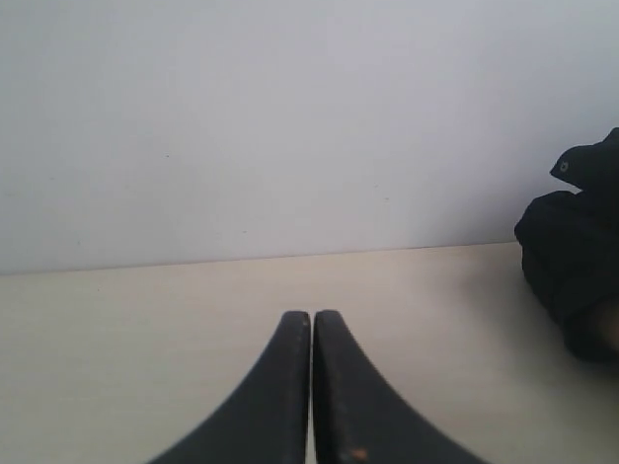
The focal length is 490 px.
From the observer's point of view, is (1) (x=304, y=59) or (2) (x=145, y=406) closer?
(2) (x=145, y=406)

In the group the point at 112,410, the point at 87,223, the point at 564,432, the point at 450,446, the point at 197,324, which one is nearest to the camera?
the point at 450,446

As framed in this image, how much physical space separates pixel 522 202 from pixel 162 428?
0.542m

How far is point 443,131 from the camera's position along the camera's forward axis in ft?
2.121

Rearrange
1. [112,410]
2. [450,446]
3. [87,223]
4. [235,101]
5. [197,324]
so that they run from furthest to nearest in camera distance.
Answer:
[87,223], [235,101], [197,324], [112,410], [450,446]

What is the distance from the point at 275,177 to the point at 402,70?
21.9cm

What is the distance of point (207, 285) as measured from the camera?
65.3 centimetres

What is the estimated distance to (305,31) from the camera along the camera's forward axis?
59.6 cm

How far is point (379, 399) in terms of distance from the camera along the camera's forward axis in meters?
0.080

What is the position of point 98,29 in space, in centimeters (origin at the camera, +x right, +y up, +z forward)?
(-26.2, 25.2, 59.8)

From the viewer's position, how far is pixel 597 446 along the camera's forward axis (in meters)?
0.379

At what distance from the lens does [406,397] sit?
438 mm

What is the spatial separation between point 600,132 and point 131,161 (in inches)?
24.88

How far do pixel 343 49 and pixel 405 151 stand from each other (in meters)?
0.158

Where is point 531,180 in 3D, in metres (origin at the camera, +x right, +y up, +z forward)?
(0.307, 0.072, 0.674)

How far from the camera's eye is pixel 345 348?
97mm

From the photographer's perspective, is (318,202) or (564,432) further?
(318,202)

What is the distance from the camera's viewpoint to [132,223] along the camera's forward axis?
707mm

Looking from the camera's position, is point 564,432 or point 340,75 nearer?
point 564,432

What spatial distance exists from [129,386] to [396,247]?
1.327 ft

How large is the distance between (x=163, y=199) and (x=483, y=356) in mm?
462

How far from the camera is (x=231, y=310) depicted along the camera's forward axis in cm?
59.0

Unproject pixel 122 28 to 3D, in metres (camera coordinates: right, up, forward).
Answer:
(-0.231, 0.253, 0.598)
